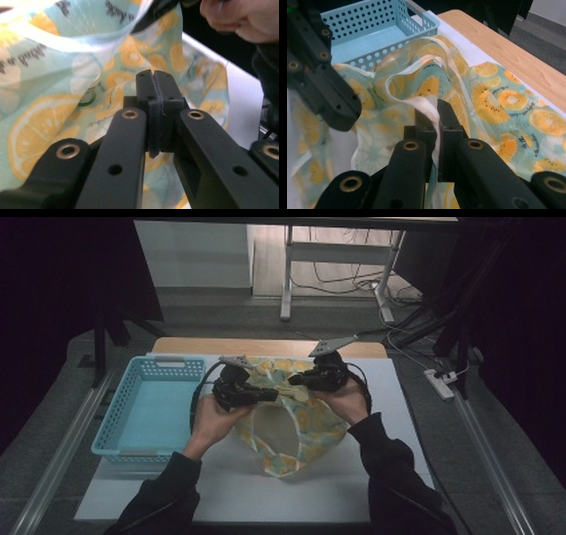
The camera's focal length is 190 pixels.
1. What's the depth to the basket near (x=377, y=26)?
49.1 centimeters
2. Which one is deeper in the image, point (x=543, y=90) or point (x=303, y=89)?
point (x=543, y=90)
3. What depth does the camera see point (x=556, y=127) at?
28.3 centimeters
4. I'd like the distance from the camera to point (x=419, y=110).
9.5 centimeters
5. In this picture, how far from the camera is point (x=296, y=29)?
12.0 centimeters
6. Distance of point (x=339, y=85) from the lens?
11.2 centimeters
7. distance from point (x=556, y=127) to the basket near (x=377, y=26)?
44.6 centimeters
